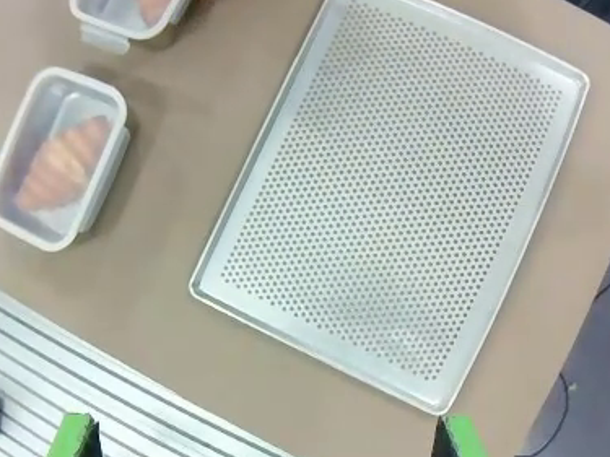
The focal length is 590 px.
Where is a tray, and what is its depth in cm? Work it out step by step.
Position in the image: (396, 182)
Endpoints: (262, 125), (524, 250)
Apparent span = √((524 - 262)² + (250 - 125)²) = 290 px
Actual span ≈ 31.0 cm
Distance from the camera = focal length × actual span / apparent span = 590 × 31.0 / 290 = 63.1 cm
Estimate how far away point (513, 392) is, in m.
0.583
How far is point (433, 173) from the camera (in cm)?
60.1
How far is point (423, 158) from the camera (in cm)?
60.3
